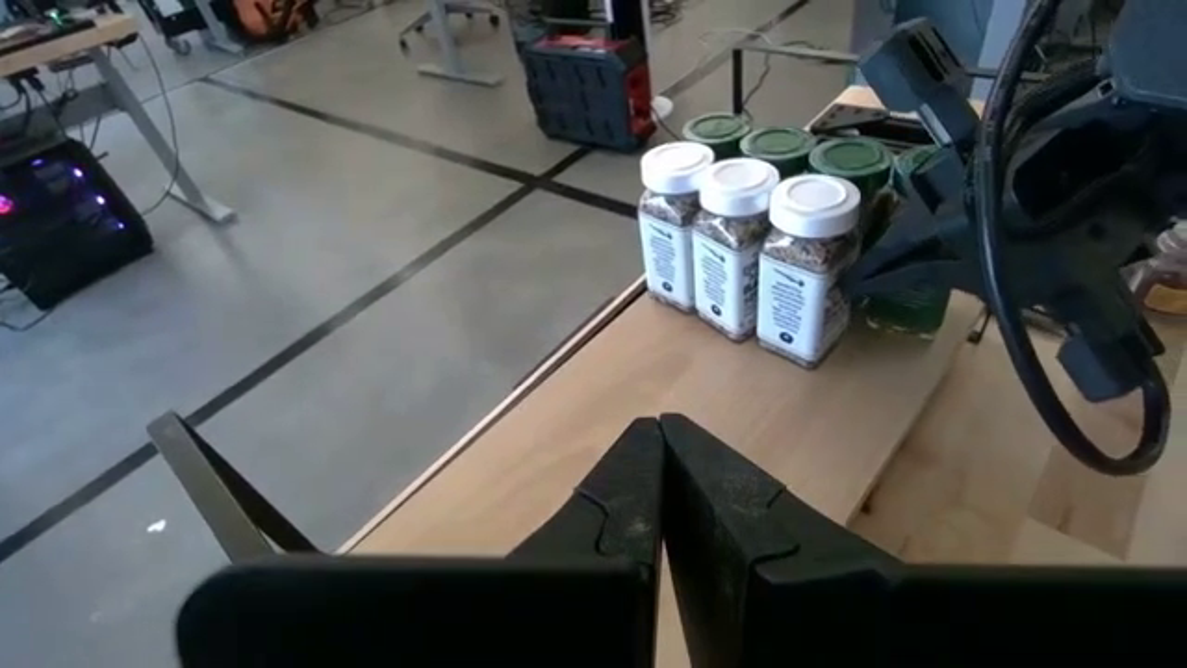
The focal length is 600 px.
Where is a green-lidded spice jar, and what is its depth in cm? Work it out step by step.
Location: (781, 147)
Endpoints: (742, 153), (809, 153)
Span in pixels = 809 - 742 = 67 px
Real span ≈ 3.8 cm
Distance = focal length · real span / span in pixels = 600 · 3.8 / 67 = 34.0 cm
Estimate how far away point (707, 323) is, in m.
0.41
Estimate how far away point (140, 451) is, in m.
1.63
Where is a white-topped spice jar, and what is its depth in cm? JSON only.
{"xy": [813, 240], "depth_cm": 30.9}
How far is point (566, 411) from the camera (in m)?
0.37
